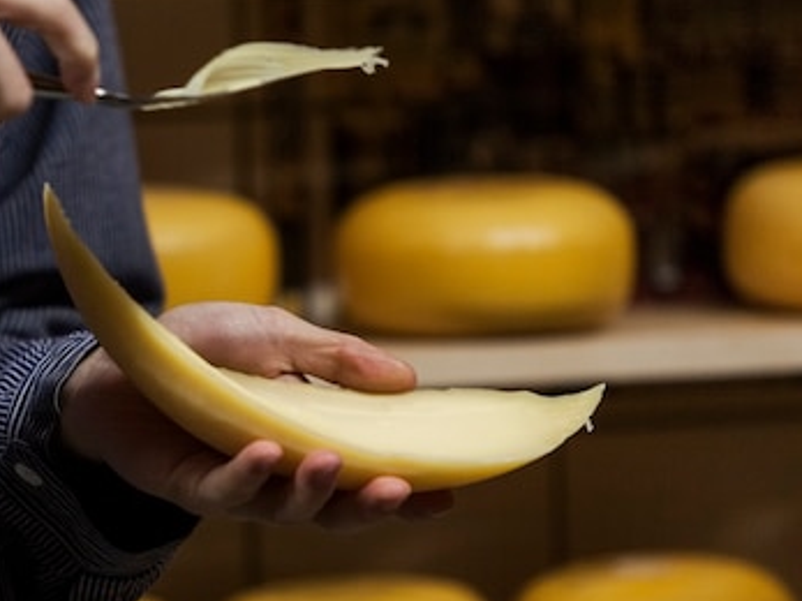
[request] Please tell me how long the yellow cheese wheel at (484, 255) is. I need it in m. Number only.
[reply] 0.249
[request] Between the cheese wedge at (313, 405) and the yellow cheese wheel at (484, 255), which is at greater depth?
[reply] yellow cheese wheel
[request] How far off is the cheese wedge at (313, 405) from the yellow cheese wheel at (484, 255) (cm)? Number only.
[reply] 118.5
